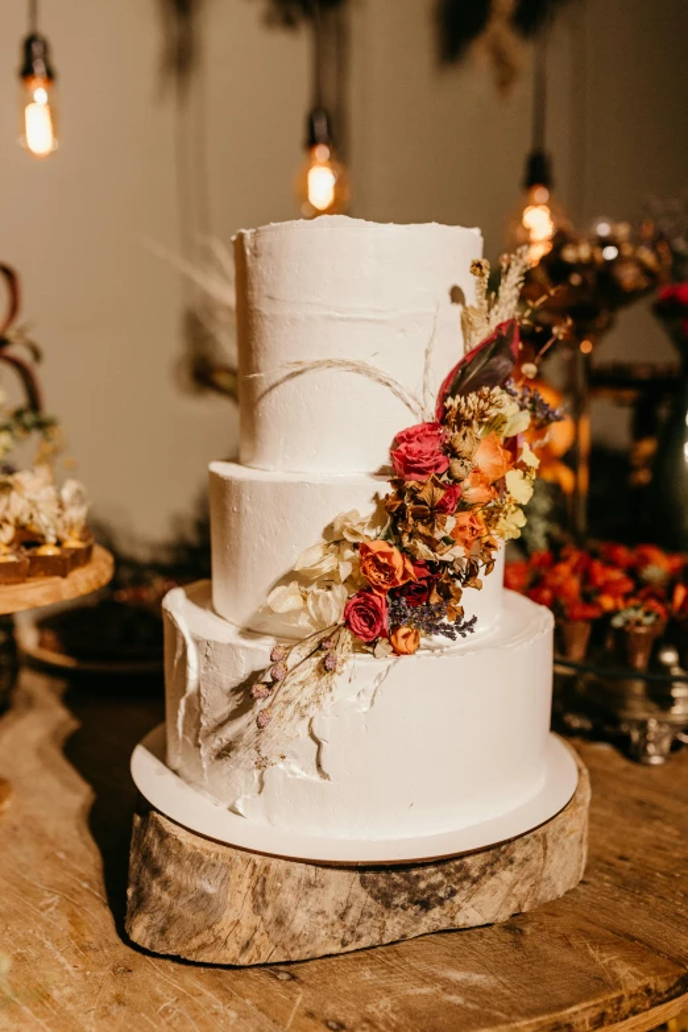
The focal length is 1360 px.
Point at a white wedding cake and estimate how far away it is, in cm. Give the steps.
Location: (365, 548)
Edge pixels: (355, 838), (376, 227)
Apparent span = √((376 − 355)² + (838 − 227)²) = 611 px
Actual span ≈ 38.9 cm
Distance = focal length × actual span ÷ apparent span = 1360 × 38.9 ÷ 611 = 86.6 cm
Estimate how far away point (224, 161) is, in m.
1.448
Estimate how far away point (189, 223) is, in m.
1.426
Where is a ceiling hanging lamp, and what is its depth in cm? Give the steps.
Location: (537, 179)
Edge pixels: (534, 264), (544, 27)
Apparent span = √((544 − 534)² + (264 − 27)²) = 237 px
Actual span ≈ 26.2 cm
Distance = focal length × actual span ÷ apparent span = 1360 × 26.2 ÷ 237 = 150.3 cm
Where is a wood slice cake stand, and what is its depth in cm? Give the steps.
Location: (332, 896)
Edge pixels: (131, 908), (581, 869)
Apparent span = √((581 − 131)² + (908 − 869)²) = 452 px
Actual span ≈ 28.4 cm
Distance = focal length × actual span ÷ apparent span = 1360 × 28.4 ÷ 452 = 85.5 cm
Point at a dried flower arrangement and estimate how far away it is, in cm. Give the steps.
Location: (414, 521)
Edge pixels: (268, 758), (525, 260)
Apparent span = √((525 − 268)² + (758 − 260)²) = 560 px
Actual span ≈ 34.7 cm
Distance = focal length × actual span ÷ apparent span = 1360 × 34.7 ÷ 560 = 84.3 cm
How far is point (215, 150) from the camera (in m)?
1.438
